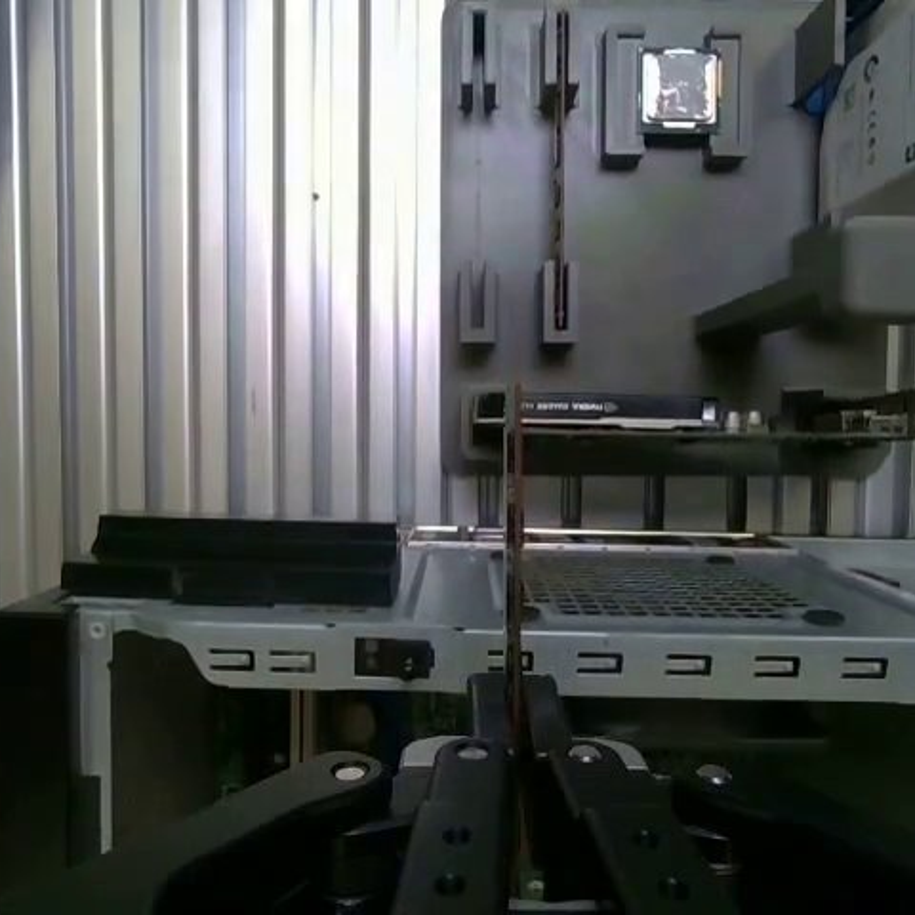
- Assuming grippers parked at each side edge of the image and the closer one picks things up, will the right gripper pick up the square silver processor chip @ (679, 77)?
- Yes.
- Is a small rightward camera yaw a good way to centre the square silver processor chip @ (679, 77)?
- Yes.
